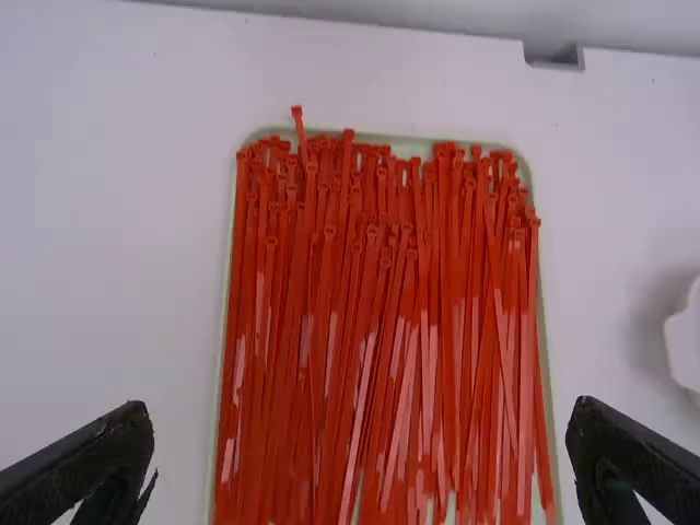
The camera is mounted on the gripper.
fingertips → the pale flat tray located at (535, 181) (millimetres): 368
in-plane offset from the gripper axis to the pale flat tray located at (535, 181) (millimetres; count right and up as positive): [166, -32]
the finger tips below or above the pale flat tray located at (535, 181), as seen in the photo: below
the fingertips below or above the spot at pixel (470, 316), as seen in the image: below
